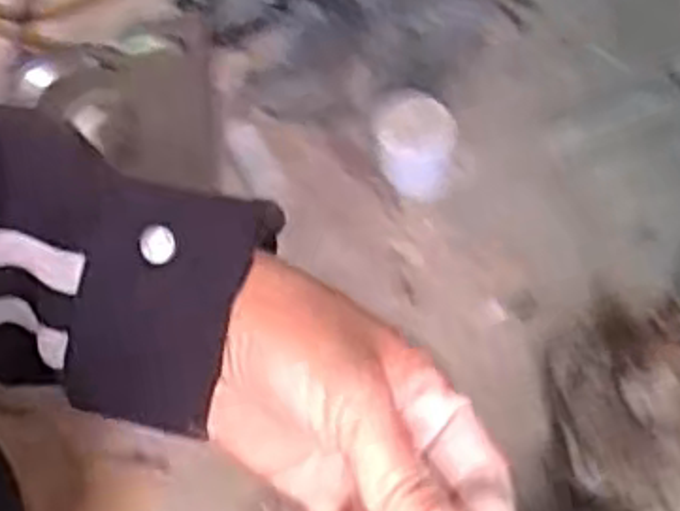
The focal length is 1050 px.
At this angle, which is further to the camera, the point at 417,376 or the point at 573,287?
the point at 573,287

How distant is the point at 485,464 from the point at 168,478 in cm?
30.3

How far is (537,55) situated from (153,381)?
45.6cm

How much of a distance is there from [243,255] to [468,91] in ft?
1.332

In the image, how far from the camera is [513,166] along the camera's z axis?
2.273 ft

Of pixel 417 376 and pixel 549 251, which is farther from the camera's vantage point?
pixel 549 251

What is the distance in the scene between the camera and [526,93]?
70.2cm

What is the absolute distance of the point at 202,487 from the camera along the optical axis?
0.593 m

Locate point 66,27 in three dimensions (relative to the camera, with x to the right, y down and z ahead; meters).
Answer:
(-0.195, -0.163, 0.754)

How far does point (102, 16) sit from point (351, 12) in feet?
0.607

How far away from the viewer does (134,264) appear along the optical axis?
0.324 m

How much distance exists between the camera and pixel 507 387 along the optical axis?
65.5 cm

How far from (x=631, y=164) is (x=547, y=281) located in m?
0.098

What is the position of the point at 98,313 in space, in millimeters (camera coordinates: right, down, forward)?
(-74, 18, 325)

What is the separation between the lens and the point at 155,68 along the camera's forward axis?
2.385 ft

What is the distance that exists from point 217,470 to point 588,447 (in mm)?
205

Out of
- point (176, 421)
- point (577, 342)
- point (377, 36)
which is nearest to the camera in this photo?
point (176, 421)

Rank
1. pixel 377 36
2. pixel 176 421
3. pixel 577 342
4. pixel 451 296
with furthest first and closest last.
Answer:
pixel 377 36 → pixel 451 296 → pixel 577 342 → pixel 176 421

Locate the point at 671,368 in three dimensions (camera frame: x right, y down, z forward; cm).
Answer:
(16.7, 5.7, 52.6)

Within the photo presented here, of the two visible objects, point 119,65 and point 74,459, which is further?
point 119,65

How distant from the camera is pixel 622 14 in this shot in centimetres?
75.0

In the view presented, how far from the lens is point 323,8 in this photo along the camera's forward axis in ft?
2.385

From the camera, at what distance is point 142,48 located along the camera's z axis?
0.724 m
